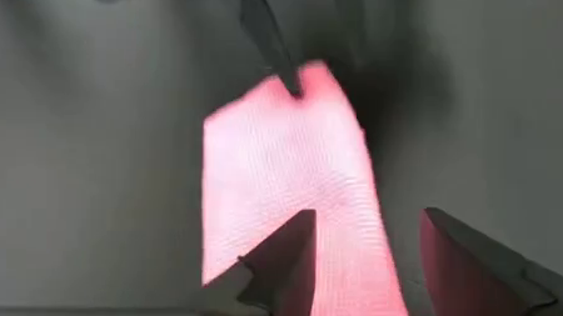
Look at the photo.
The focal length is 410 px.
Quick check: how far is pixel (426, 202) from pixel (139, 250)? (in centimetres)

13.3cm

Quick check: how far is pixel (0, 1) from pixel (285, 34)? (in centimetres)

24.3cm

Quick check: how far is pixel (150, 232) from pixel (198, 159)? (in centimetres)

4.2cm

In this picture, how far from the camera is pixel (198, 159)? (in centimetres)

21.3cm

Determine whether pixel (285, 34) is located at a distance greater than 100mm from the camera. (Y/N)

Y

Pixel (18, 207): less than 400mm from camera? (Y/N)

Y

